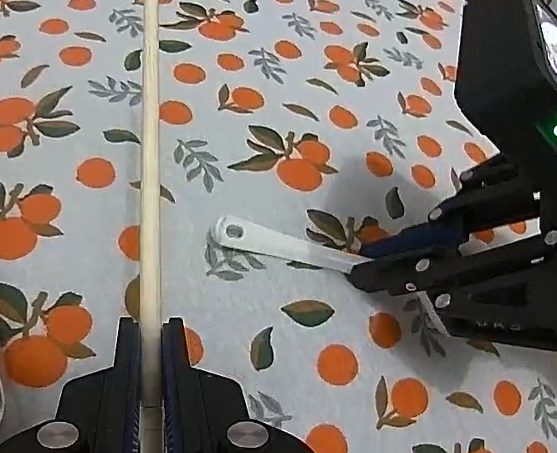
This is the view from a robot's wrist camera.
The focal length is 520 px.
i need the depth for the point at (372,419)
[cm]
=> 23.2 centimetres.
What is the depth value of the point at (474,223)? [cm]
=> 24.3 centimetres.
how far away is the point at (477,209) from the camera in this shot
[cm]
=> 23.7 centimetres.
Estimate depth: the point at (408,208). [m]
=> 0.315 metres.
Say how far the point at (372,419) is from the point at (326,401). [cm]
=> 2.5 centimetres.
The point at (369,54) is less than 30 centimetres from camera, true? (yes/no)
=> No.
